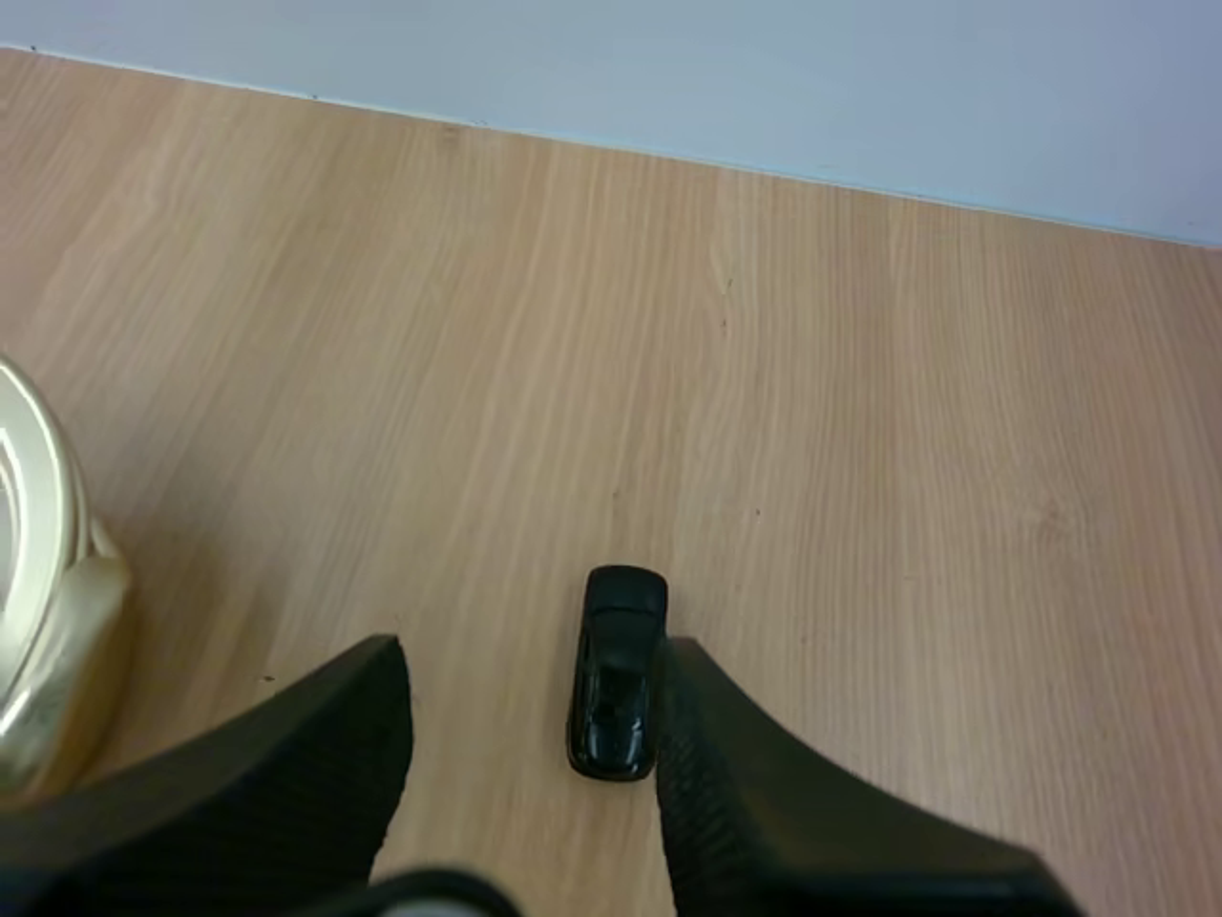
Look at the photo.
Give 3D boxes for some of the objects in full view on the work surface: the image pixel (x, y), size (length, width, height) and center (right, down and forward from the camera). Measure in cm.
- black toy car: [611, 723]; [6.6, 2.6, 2.2]; [0.2, 6.7, 23.3] cm

